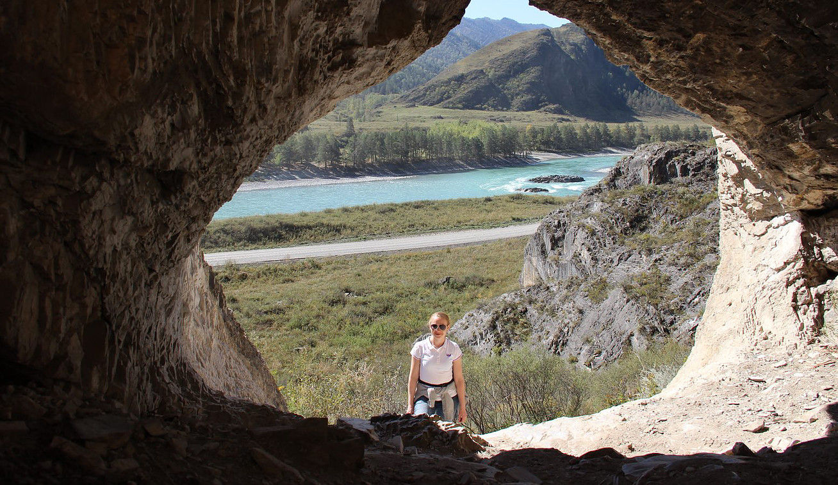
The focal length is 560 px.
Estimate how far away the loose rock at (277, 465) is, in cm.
318.2
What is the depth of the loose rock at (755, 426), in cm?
520.3
